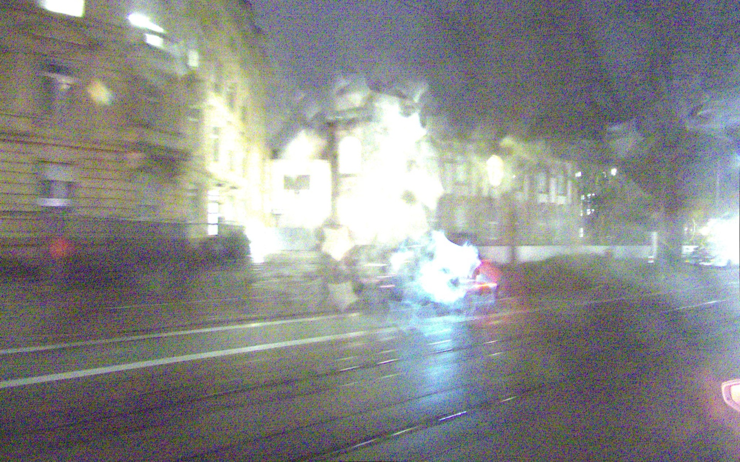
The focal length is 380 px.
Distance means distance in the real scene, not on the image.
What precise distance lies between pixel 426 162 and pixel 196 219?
45.7 feet

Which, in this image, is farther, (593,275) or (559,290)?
(593,275)

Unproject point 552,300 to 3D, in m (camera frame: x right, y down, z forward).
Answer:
(4.35, 1.54, 9.16)

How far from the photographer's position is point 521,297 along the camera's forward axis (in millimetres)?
9736

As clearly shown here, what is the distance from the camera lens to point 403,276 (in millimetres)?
9888

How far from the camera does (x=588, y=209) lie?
118ft

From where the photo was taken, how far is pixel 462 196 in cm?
2547

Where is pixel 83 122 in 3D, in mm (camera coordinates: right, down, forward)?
(-11329, -4199, 14862)

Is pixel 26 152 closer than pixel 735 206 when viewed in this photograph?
Yes

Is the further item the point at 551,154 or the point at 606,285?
the point at 551,154

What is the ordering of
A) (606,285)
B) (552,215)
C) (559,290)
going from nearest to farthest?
(559,290)
(606,285)
(552,215)

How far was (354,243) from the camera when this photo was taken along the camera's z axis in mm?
18277

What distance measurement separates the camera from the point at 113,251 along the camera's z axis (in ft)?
41.4

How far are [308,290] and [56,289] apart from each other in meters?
6.40

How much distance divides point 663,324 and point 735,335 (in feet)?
2.99

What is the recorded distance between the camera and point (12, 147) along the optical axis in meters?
13.8

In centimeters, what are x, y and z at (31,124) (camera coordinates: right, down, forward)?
(-1268, -388, 1408)

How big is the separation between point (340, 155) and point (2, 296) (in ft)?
54.5

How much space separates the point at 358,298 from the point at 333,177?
14045mm

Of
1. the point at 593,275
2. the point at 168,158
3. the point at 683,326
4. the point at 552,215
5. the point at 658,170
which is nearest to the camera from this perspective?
the point at 683,326

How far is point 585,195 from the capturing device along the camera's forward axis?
35.3 metres

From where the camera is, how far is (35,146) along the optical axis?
14.1 meters

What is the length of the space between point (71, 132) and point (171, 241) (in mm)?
5377
